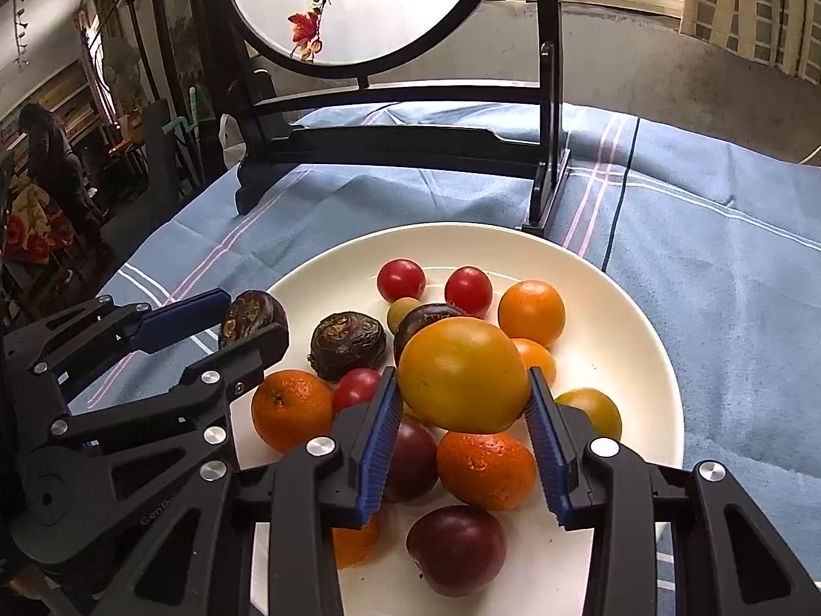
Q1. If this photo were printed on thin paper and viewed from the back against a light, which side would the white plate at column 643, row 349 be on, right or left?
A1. left

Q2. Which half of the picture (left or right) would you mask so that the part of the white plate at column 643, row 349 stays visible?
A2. left

